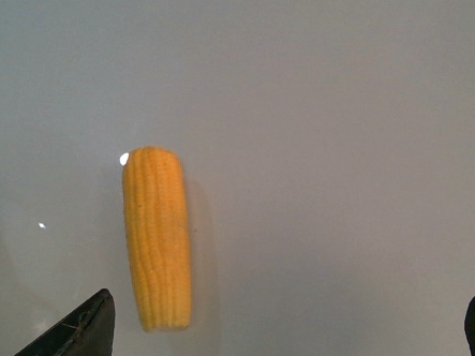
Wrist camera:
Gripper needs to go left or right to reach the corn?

Left!

